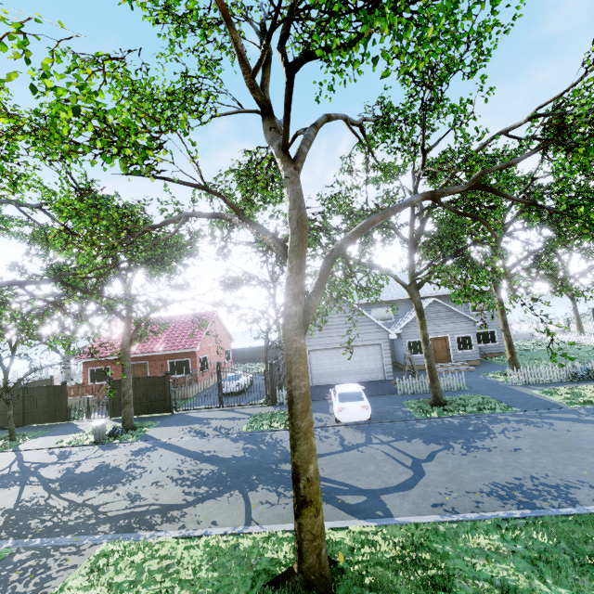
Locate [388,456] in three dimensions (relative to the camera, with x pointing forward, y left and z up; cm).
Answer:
(1045, -322, -560)

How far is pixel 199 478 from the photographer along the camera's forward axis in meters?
10.2

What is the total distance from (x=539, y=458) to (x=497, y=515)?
3.75 metres

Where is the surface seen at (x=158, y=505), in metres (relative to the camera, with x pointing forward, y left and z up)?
(8.81, 4.12, -6.18)

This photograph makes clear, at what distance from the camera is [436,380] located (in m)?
15.2

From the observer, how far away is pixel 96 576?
6.18 metres

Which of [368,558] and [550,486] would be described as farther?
[550,486]

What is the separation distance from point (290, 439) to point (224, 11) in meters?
8.99

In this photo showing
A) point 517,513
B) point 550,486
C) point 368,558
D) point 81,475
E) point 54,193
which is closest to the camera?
point 368,558

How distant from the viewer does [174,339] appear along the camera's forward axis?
84.1ft

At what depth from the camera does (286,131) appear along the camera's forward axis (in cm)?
620

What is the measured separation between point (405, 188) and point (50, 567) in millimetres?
20553

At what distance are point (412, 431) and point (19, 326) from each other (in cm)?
1663

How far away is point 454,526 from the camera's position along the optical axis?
266 inches

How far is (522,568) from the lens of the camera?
5.41 meters

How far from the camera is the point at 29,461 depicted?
44.0 ft

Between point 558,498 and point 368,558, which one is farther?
point 558,498

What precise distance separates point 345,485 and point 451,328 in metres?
19.8

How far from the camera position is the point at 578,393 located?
14.9 meters

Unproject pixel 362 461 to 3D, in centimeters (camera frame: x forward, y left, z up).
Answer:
(1023, -225, -568)

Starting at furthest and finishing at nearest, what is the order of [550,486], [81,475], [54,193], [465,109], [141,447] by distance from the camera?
[141,447] > [81,475] > [54,193] > [465,109] > [550,486]

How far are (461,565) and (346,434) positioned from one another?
289 inches

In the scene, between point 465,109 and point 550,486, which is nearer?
point 550,486
